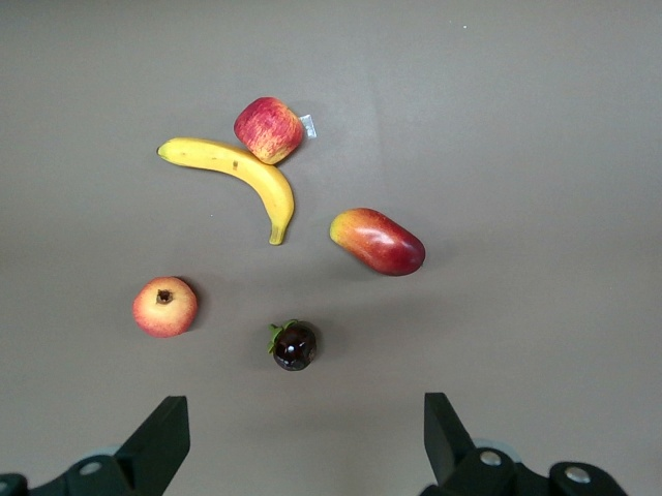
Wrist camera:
Operator: If this photo were rotated 180 degrees, would the small dark round fruit seen at (x=293, y=346) end up to the right or left of the curved yellow banana seen at (x=187, y=152)?
Robot: left
Operator: Imagine a barrier running down the right edge of the frame. Which would be nearer to it sideways, the elongated red fruit seen at (x=364, y=231) or the curved yellow banana seen at (x=187, y=152)?
Robot: the elongated red fruit
Operator: Which of the small dark round fruit seen at (x=293, y=346) or the curved yellow banana seen at (x=187, y=152) leaves more empty space between itself and the bottom of the image?
Robot: the curved yellow banana
